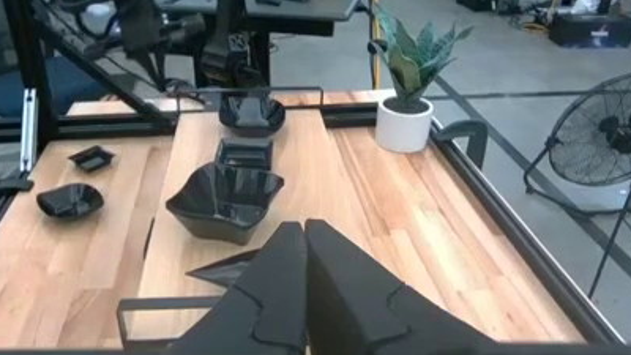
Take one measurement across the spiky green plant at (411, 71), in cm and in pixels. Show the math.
Physical size ≈ 14.3 cm
Endpoints: (402, 112), (420, 32)
Apparent size = sqrt((420 - 402)^2 + (112 - 32)^2) = 82 px
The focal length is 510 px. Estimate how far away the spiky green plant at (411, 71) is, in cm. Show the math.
Depth = focal length * physical size / apparent size = 510 * 14.3 / 82 = 88.9 cm
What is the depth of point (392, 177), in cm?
84.0
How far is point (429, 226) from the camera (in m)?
0.72
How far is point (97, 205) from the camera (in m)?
0.75
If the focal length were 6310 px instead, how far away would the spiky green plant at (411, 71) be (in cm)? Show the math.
Depth = focal length * physical size / apparent size = 6310 * 14.3 / 82 = 1100.4 cm
